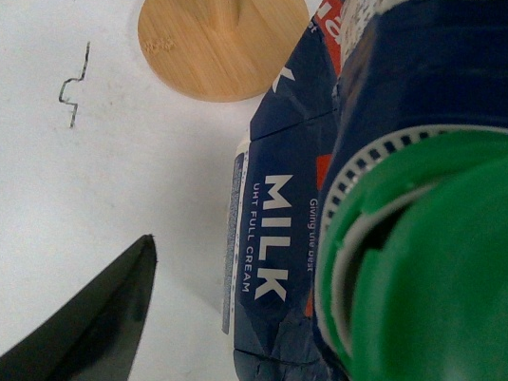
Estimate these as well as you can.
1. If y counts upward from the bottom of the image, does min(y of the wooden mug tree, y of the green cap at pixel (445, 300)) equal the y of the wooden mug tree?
No.
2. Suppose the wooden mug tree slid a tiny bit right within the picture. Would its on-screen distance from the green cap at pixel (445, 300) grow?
No.
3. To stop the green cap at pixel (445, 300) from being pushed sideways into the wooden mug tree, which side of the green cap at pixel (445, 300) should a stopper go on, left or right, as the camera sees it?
Left.
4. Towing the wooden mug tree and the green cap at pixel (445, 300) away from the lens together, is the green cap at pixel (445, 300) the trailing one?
Yes.
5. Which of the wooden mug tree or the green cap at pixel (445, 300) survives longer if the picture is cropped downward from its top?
The green cap.
